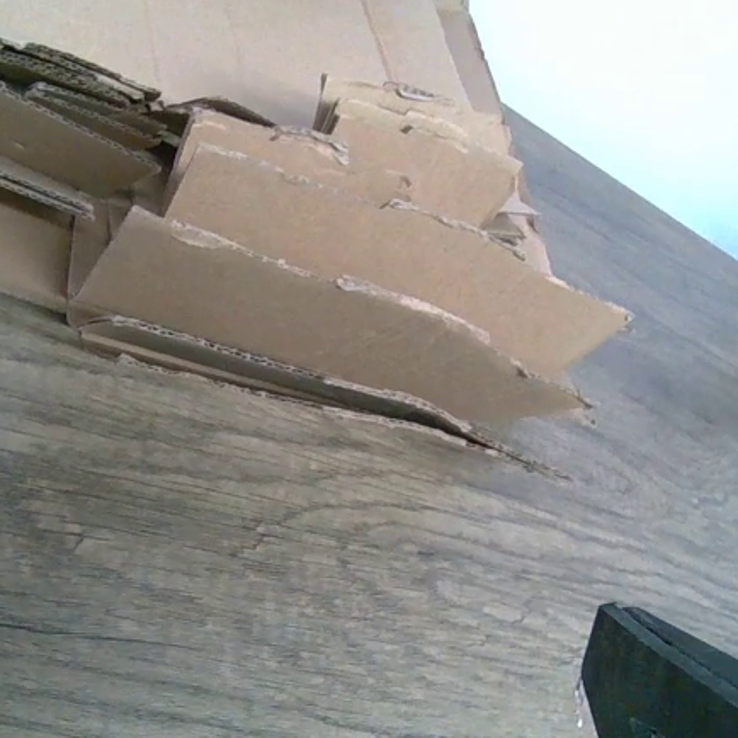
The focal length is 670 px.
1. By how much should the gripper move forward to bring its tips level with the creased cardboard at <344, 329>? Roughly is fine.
Approx. 5 inches
